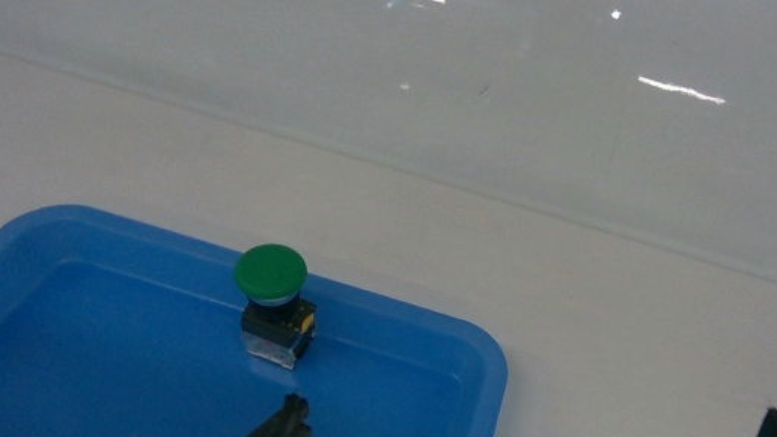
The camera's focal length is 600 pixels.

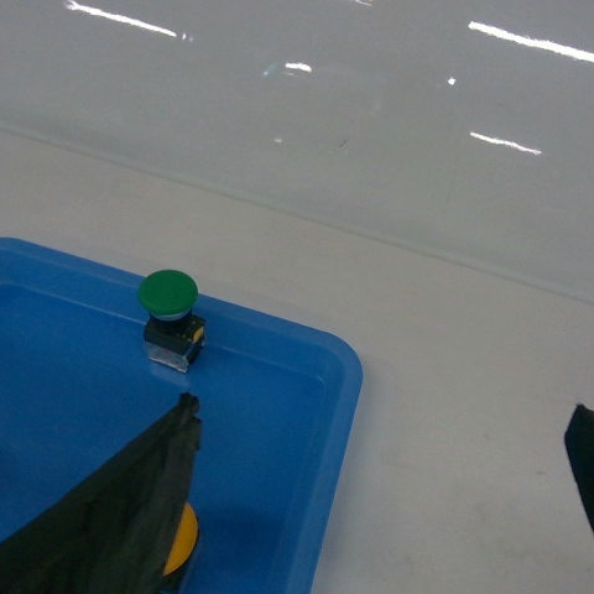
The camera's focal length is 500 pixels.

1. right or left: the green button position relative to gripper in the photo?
Left.
